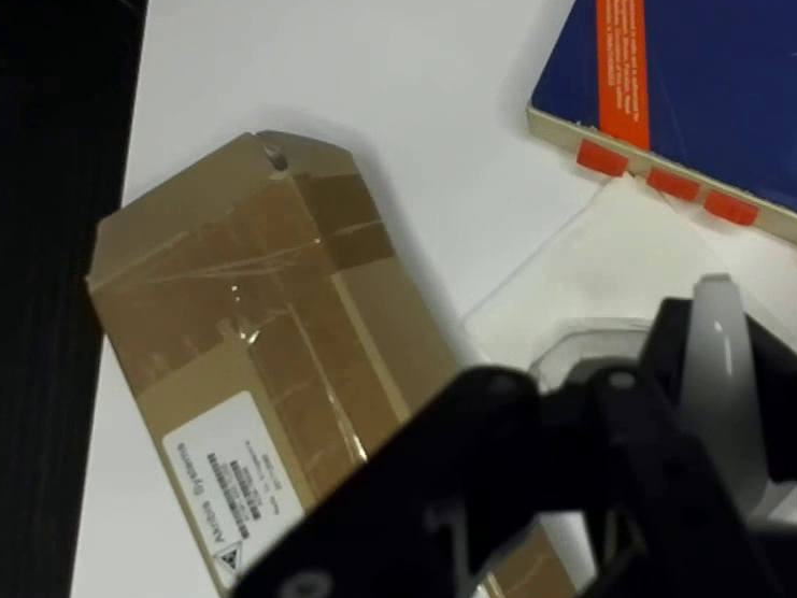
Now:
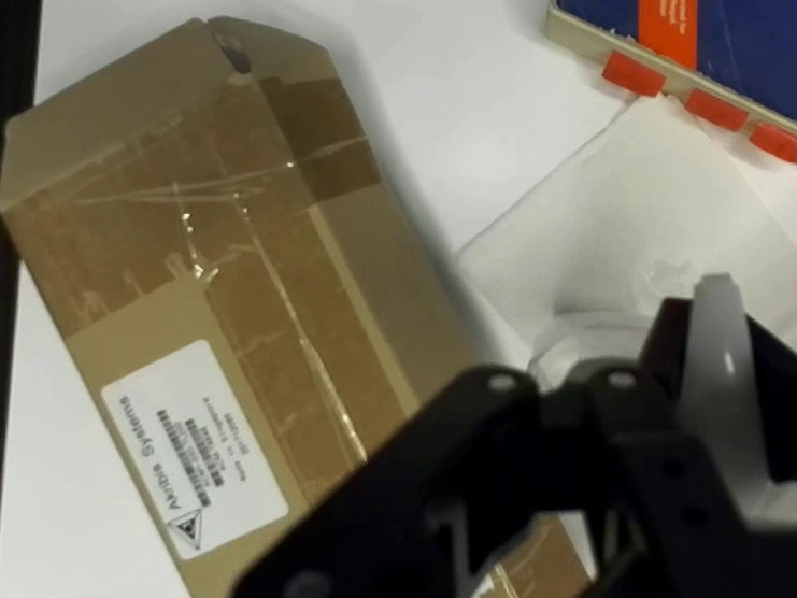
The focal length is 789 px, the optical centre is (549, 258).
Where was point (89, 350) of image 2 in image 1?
[154, 404]
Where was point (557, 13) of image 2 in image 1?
[533, 111]
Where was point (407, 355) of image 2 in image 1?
[413, 397]
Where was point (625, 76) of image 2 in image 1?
[595, 161]
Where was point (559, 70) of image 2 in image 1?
[544, 161]
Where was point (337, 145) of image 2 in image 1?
[357, 226]
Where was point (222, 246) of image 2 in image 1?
[262, 311]
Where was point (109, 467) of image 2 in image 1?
[166, 515]
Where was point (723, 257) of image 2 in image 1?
hidden
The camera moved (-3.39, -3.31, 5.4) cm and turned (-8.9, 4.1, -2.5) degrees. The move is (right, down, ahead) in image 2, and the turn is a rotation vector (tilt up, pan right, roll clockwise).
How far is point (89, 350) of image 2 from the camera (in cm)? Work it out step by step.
Same point in image 1: (154, 404)
Lens distortion: small
Without the rotation = (154, 404) rotated by (8.9, -4.1, 2.5) degrees = (84, 264)
Disparity in y = 264 - 350 = -86 px
Pixels from centre = 264 - 258 = 6 px
Depth = (focal length × move down - pixels from centre × move ahead) / disparity = (789 × (-3.31) - 6 × 5.4) / (-86) = (-2611.59 - 32.4) / (-86) = -2643.99 / (-86) = 30.7 cm
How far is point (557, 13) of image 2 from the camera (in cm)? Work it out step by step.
Same point in image 1: (533, 111)
Lens distortion: small
Without the rotation = (533, 111) rotated by (8.9, -4.1, 2.5) degrees = (484, -23)
Disparity in x = 484 - 557 = -73 px
Pixels from centre = 484 - 549 = -65 px
Depth = (focal length × move right - pixels from centre × move ahead) / disparity = (789 × (-3.39) - (-65) × 5.4) / (-73) = (-2674.71 - (-351)) / (-73) = -2323.71 / (-73) = 31.8 cm
